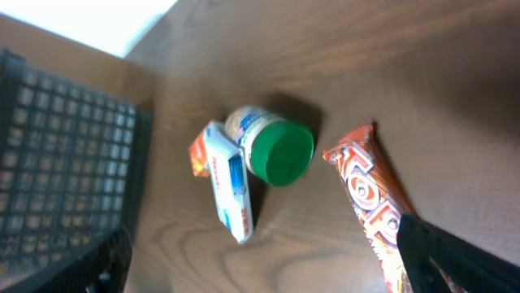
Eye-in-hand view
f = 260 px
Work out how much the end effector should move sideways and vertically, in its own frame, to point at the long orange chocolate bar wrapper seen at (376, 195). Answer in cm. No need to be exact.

To line the gripper up with the long orange chocolate bar wrapper seen at (376, 195) in its own frame, it should move 9 centimeters to the right and 5 centimeters down.

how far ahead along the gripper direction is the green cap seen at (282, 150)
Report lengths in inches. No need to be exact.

Moving straight along its axis, the tool tip reaches the level of the green cap seen at (282, 150) after 6 inches.

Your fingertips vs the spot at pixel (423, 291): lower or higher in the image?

The fingertips are higher in the image.

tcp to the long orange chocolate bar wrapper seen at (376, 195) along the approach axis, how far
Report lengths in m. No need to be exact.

Ignoring sideways offset, the long orange chocolate bar wrapper seen at (376, 195) is ahead of the fingertips along the gripper's axis by 0.10 meters.

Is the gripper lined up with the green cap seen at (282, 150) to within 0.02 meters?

no

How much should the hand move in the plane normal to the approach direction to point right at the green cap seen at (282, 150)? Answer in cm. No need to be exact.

In the gripper's frame, pointing the fingers straight at the green cap seen at (282, 150) calls for a shift of 2 centimeters to the right and 4 centimeters down.

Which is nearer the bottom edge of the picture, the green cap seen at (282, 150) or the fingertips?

The fingertips are nearer the bottom of the picture than the green cap seen at (282, 150).

